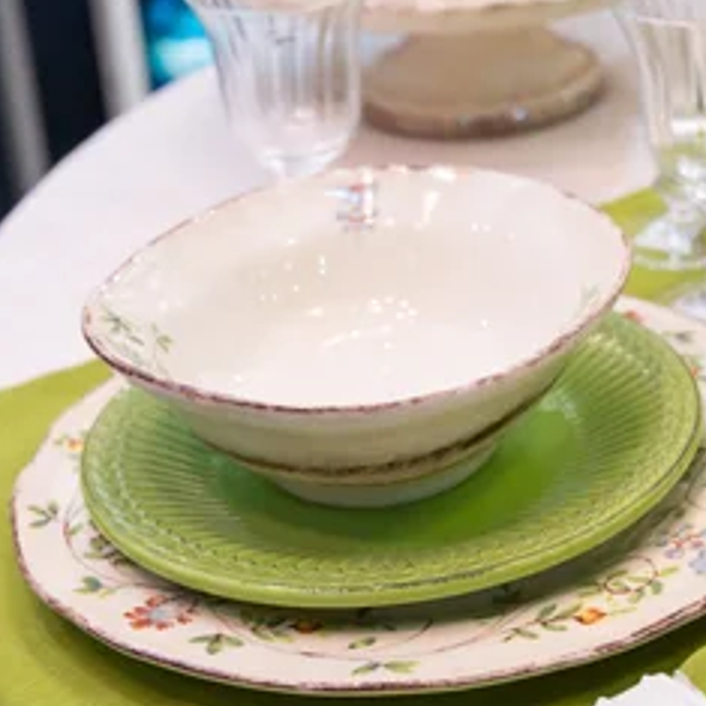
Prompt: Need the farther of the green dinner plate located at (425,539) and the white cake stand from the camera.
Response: the white cake stand

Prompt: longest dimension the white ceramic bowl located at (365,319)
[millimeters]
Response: 189 mm

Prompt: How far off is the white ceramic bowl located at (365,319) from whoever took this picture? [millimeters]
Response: 1147 mm

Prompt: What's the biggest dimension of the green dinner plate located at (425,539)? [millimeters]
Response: 204 mm

